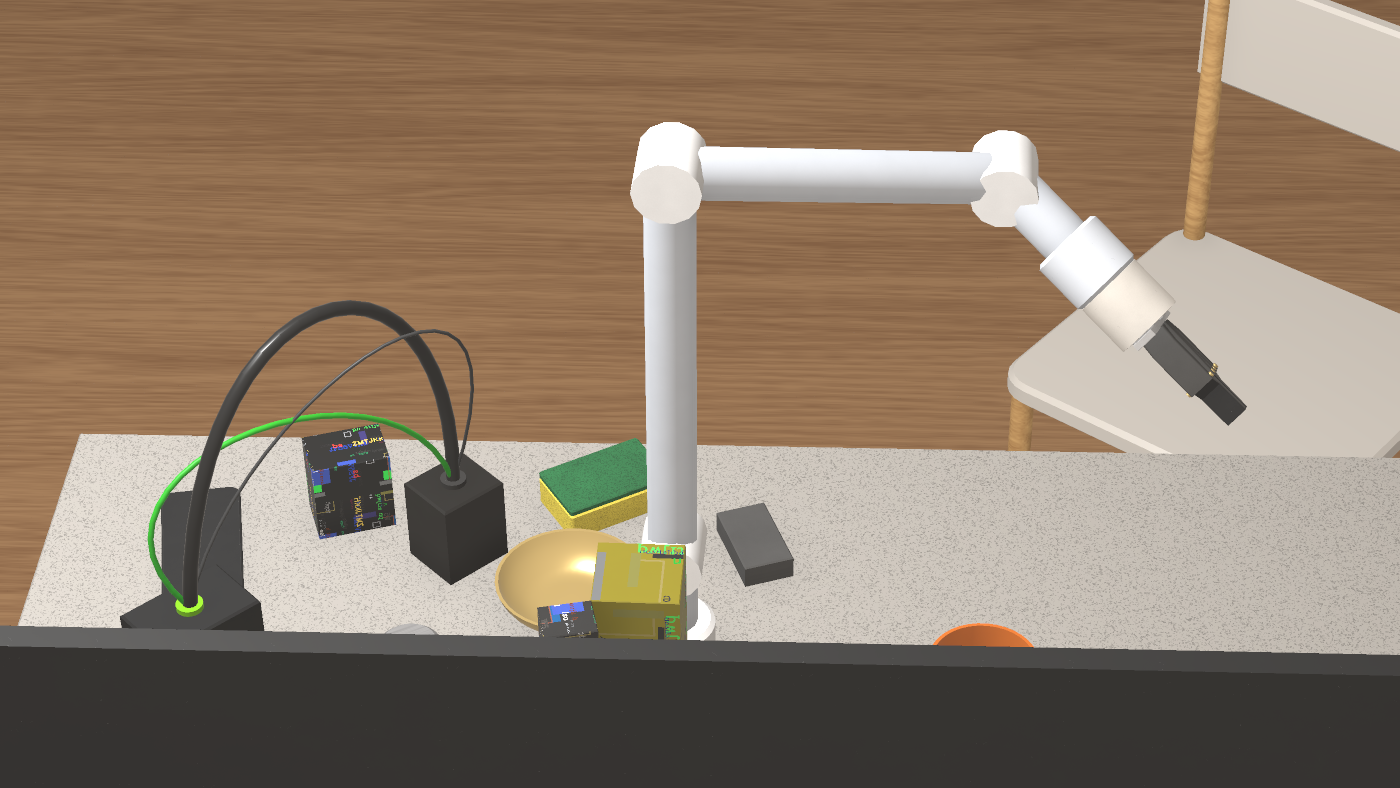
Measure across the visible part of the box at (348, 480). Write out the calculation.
Real span ~ 7.4 cm
Edge pixels: (308, 488), (390, 473)
Apparent span = sqrt((390 - 308)**2 + (488 - 473)**2) = 83 px
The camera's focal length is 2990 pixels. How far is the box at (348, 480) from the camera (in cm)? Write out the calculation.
Depth = focal length * real span / apparent span = 2990 * 7.4 / 83 = 266.6 cm
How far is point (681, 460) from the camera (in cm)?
245.5
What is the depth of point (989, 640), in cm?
252.2
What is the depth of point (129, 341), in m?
4.446
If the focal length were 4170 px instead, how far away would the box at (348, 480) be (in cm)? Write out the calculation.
Depth = focal length * real span / apparent span = 4170 * 7.4 / 83 = 371.8 cm
